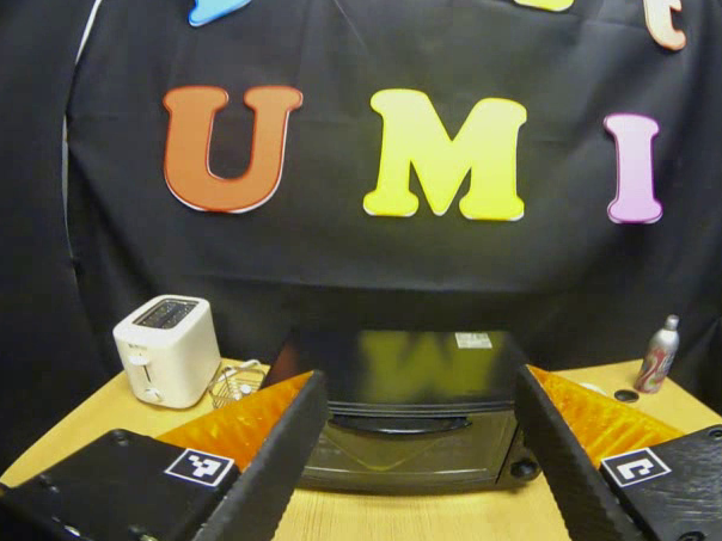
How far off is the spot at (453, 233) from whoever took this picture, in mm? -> about 720 mm
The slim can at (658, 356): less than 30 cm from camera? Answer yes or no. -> no
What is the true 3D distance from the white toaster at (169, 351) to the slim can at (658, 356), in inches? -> about 30.6 in
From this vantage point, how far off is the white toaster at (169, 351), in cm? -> about 49.4 cm
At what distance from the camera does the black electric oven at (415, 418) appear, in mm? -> about 330 mm
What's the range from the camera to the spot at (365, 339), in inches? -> about 19.3 in
